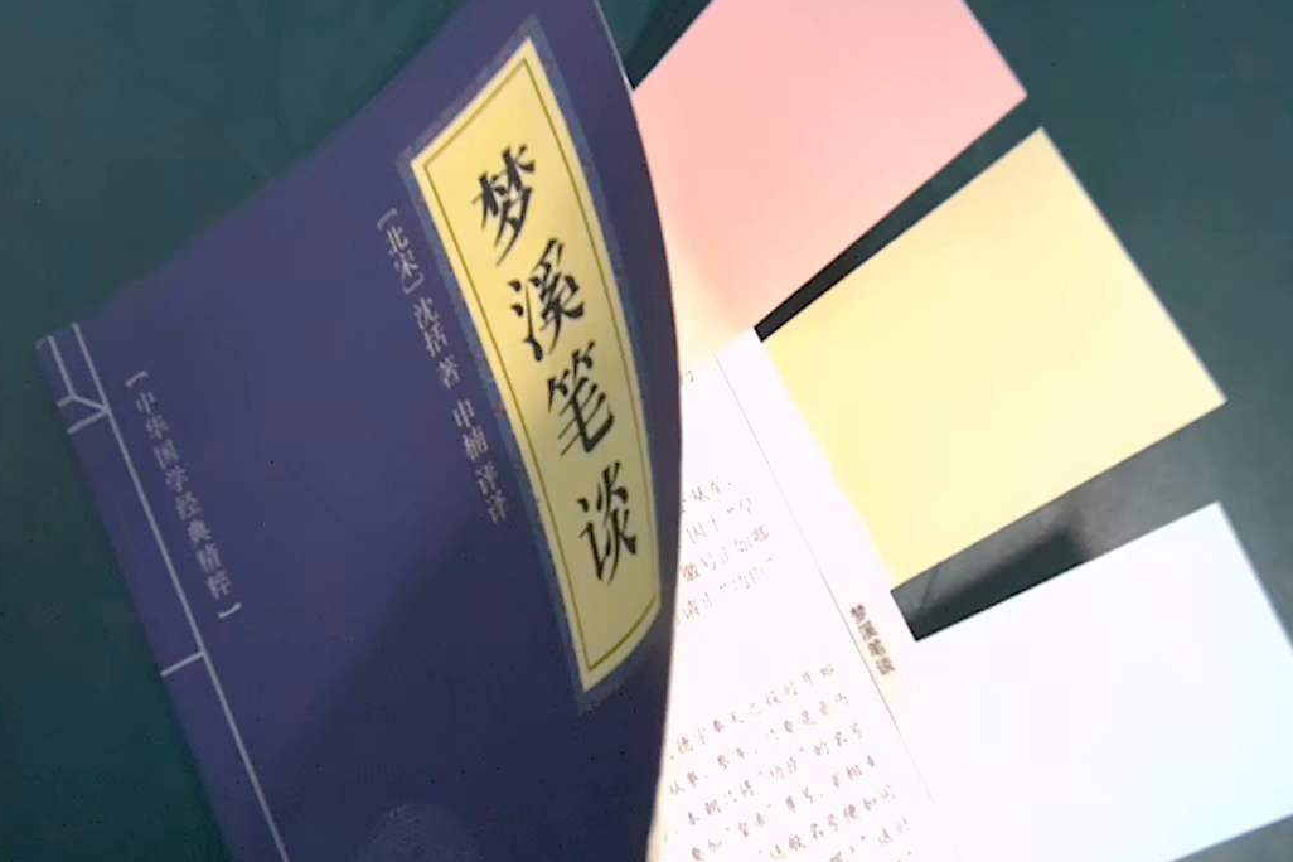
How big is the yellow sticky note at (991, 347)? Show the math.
Real size ~ 7.4 cm
Edge pixels: (822, 445), (1133, 266)
Apparent size = sqrt((1133 - 822)**2 + (445 - 266)**2) = 359 px
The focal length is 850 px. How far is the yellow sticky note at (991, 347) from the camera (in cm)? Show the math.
Distance from the camera = focal length * real size / apparent size = 850 * 7.4 / 359 = 17.5 cm
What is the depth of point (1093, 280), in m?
0.174
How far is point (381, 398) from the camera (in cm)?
16.7
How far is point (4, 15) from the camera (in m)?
0.184
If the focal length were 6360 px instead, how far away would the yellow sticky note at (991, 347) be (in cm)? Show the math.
Distance from the camera = focal length * real size / apparent size = 6360 * 7.4 / 359 = 131.1 cm
